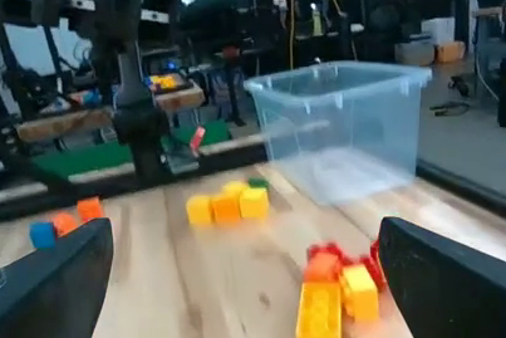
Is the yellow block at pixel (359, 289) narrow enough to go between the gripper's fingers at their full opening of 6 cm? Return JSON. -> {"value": true}
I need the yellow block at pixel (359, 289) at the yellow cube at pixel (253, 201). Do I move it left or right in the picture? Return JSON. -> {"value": "left"}
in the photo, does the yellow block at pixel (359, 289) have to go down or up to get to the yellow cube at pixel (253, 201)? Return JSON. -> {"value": "up"}
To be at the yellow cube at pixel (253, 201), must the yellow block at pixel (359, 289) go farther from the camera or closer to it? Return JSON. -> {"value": "farther"}
